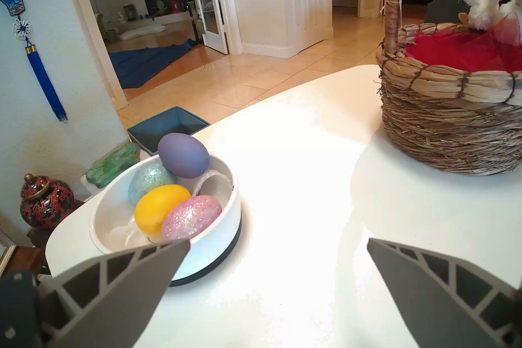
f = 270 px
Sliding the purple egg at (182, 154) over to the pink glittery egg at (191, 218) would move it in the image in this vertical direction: down.
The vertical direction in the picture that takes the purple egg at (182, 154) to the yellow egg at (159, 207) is down.
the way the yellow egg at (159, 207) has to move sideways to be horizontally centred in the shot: right.
